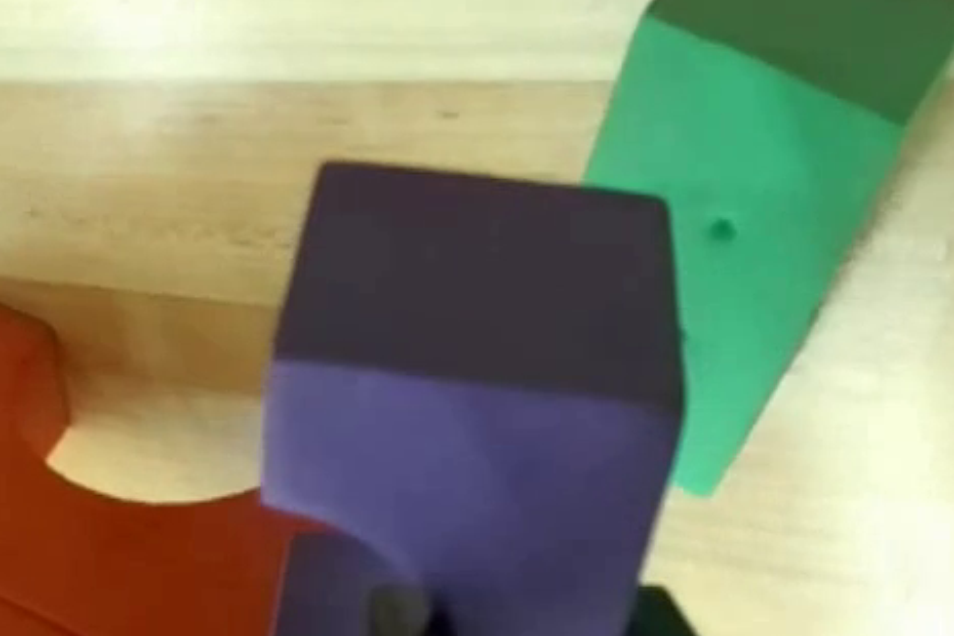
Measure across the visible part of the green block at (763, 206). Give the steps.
Physical span ≈ 3.8 cm
Endpoints: (601, 122), (852, 253)
Span in the image = √((852 - 601)² + (253 - 122)²) = 283 px
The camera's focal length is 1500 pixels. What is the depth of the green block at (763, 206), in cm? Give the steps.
Depth = focal length · physical span / span in the image = 1500 · 3.8 / 283 = 20.1 cm
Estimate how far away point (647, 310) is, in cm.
14.4
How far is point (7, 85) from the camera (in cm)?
32.5
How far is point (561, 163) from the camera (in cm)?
25.8
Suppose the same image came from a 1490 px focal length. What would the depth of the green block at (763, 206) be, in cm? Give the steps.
Depth = focal length · physical span / span in the image = 1490 · 3.8 / 283 = 20.0 cm
